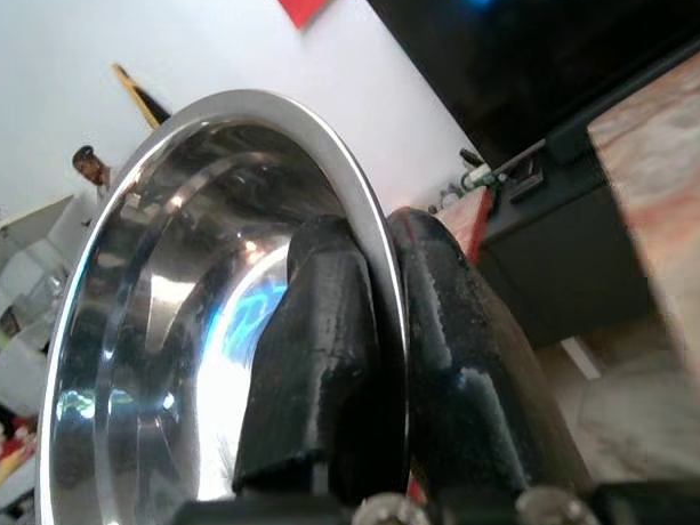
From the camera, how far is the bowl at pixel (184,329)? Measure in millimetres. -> roughly 173 mm
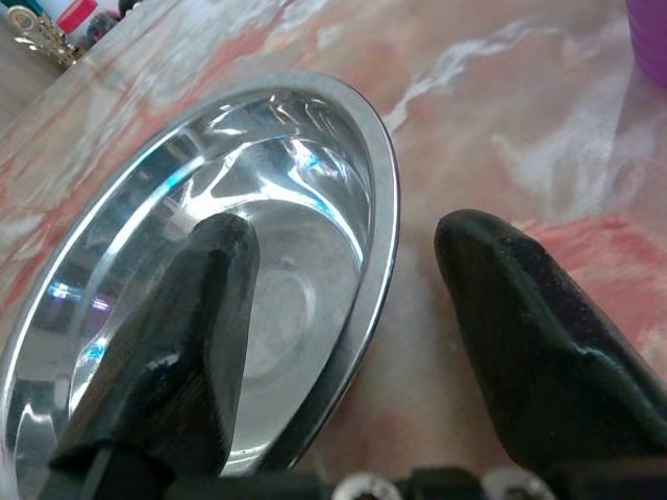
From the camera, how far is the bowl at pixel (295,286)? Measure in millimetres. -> roughly 139 mm
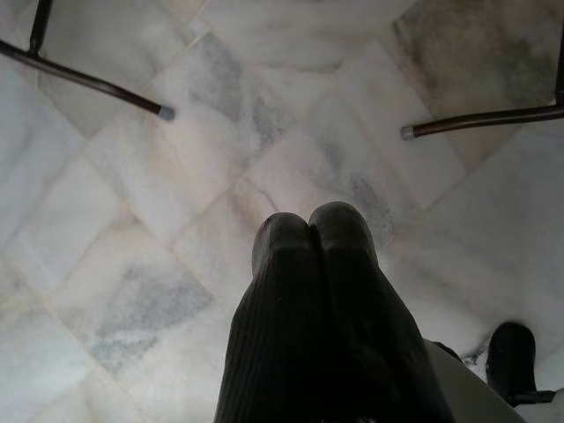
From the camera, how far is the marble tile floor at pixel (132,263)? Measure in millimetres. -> roughly 713 mm
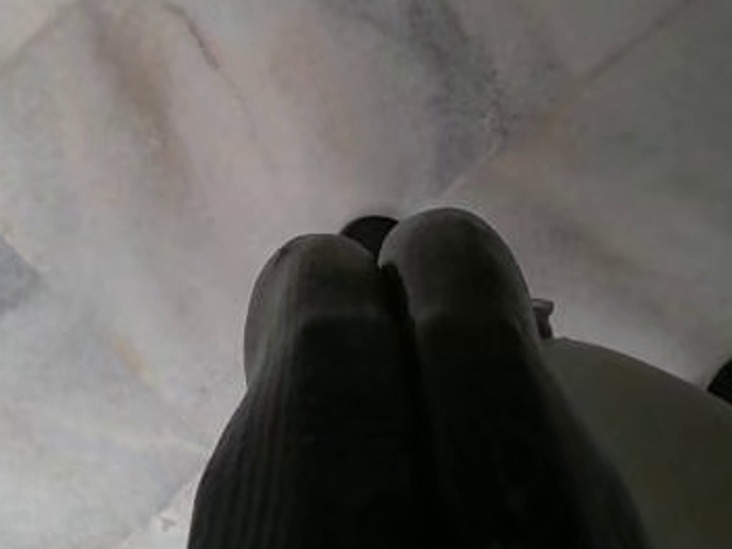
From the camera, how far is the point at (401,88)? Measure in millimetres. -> roughly 624 mm
